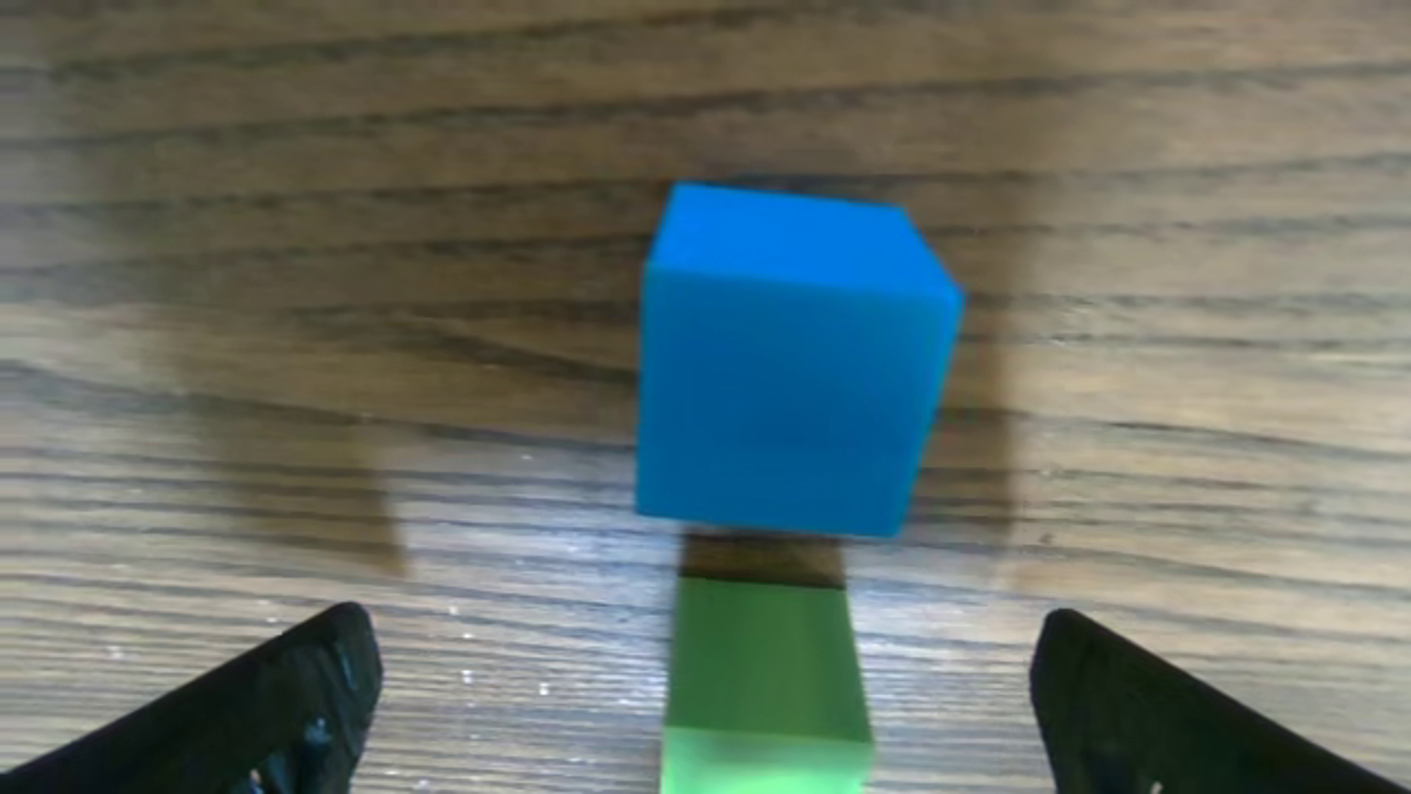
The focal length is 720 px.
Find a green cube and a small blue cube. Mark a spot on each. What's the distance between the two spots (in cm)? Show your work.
Green cube: at (766, 704), depth: about 9.1 cm
Small blue cube: at (801, 294), depth: about 6.0 cm
Offset in the image plane: about 4.7 cm
Depth offset = 9.1 - 6.0 = 3.1 cm
Straight-line distance = sqrt(offset in the image plane^2 + depth offset^2) = sqrt(4.7^2 + 3.1^2) = 5.6 cm
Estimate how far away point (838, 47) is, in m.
0.075
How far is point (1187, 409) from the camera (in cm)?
9.3
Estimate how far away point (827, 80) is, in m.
0.076
